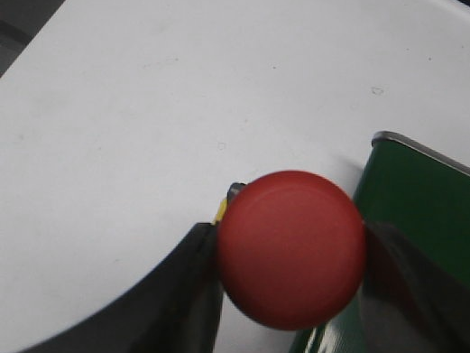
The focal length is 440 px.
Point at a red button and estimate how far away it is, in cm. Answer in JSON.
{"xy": [291, 249], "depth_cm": 10.7}
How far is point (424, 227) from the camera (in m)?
0.235
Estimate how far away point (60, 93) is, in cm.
29.5
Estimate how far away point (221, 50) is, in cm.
32.6
